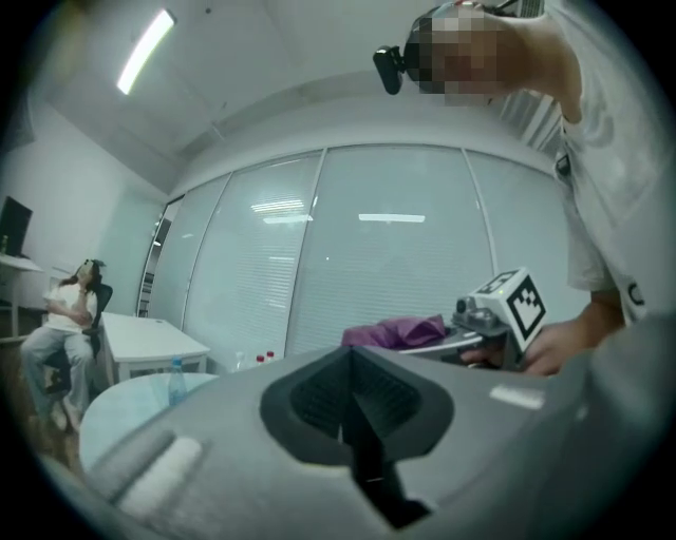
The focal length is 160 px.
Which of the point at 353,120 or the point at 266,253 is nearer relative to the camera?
the point at 266,253

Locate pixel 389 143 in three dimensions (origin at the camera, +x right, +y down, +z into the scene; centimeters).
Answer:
(36.7, -97.8, 104.6)

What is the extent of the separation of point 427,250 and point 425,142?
36.44 inches

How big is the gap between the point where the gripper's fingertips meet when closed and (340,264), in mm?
774

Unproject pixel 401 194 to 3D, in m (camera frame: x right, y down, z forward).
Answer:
(0.374, -0.462, 0.921)

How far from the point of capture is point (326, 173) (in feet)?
3.588

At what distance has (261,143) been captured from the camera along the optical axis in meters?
1.433

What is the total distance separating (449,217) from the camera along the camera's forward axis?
2.694 feet

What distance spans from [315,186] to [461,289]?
1.133m

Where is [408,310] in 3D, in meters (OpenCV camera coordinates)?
(0.327, 0.215, 0.747)

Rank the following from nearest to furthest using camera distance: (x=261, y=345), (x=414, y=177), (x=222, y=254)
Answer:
1. (x=261, y=345)
2. (x=414, y=177)
3. (x=222, y=254)

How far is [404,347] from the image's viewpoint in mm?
151

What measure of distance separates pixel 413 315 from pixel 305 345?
1.909 ft

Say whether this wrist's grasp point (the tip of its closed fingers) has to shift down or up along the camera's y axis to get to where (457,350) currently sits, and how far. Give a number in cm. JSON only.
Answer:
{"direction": "down", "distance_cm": 3.3}

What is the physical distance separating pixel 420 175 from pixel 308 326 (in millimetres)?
1191

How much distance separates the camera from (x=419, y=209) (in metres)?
0.873

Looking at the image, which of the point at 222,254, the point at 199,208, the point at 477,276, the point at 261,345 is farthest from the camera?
the point at 199,208

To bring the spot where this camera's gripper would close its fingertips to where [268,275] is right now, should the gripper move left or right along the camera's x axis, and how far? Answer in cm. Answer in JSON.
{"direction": "left", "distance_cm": 47.5}

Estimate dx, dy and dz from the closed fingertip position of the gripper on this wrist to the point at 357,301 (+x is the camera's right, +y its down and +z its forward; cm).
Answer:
(6.9, 12.0, 69.9)

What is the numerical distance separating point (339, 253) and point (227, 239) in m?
0.975

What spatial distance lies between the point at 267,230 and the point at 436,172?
1260mm

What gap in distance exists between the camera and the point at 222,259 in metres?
1.094

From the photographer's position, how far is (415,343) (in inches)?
5.89

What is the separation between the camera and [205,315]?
0.993m

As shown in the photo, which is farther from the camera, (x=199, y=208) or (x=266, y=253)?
(x=199, y=208)

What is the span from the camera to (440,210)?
84.4cm
